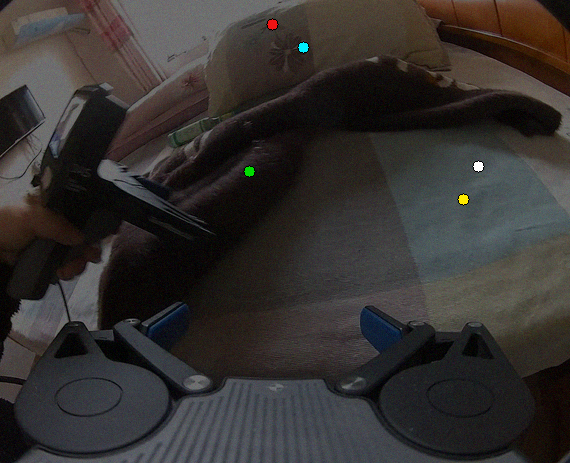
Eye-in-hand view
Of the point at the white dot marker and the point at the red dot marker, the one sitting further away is the point at the red dot marker.
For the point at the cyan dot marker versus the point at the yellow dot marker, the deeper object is the point at the cyan dot marker.
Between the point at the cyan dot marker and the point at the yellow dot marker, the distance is 0.537 meters.
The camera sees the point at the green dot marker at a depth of 0.280 meters.
